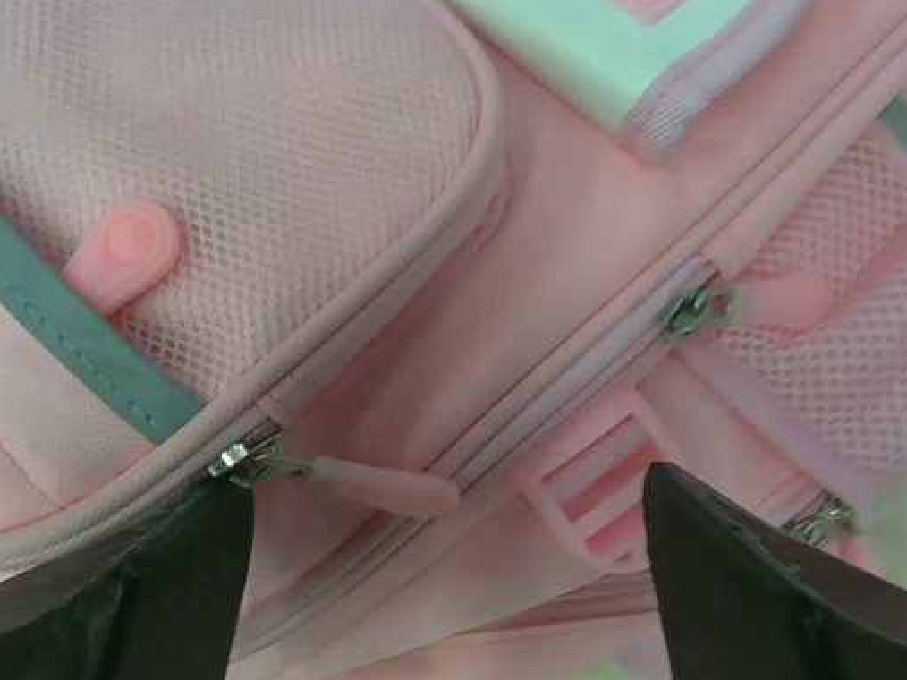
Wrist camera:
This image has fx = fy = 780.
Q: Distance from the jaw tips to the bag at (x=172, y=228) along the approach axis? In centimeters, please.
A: I'd say 1.9cm.
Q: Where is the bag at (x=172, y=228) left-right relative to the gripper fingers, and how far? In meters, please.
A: 0.045m left or so.
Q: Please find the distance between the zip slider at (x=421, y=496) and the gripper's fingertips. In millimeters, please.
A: Around 7mm to the zip slider at (x=421, y=496).
